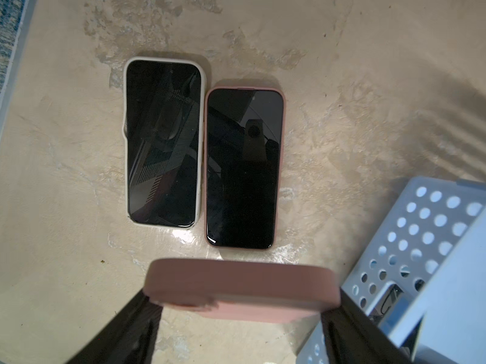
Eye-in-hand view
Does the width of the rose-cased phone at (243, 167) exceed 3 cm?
Yep.
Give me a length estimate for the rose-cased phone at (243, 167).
14.4 cm.
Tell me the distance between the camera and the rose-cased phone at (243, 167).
19.3 cm.
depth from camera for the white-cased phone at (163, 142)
19.4 cm.
